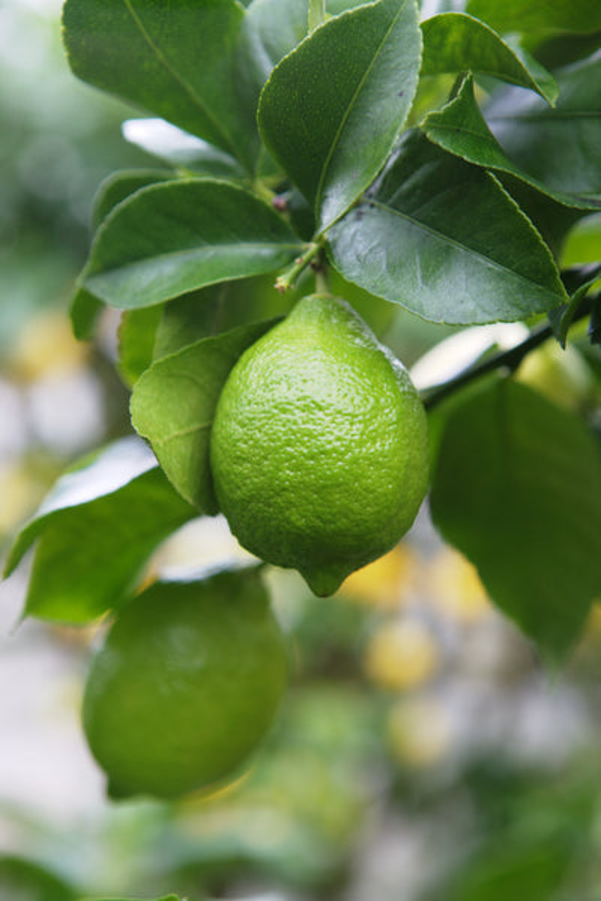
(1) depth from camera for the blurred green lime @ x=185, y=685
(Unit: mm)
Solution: 444mm from the camera.
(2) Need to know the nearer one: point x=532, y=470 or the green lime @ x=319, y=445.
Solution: The green lime @ x=319, y=445 is closest.
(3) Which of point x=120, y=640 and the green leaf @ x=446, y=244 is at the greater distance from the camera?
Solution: It would be point x=120, y=640.
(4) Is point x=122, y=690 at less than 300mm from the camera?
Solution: nope
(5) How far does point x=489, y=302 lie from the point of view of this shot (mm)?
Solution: It's about 340mm away.
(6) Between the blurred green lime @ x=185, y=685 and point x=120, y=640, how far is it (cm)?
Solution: 2.8cm
